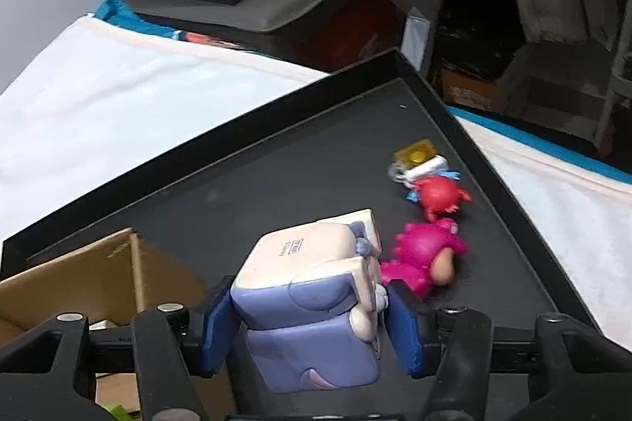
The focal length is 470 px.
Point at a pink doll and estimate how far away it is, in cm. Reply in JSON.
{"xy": [427, 246], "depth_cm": 26.2}
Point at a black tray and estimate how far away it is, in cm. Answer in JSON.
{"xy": [309, 156], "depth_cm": 36.0}
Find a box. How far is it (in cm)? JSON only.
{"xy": [115, 277], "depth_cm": 26.0}
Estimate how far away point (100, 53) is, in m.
0.577
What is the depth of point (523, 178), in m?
0.295
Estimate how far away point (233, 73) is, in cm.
45.2
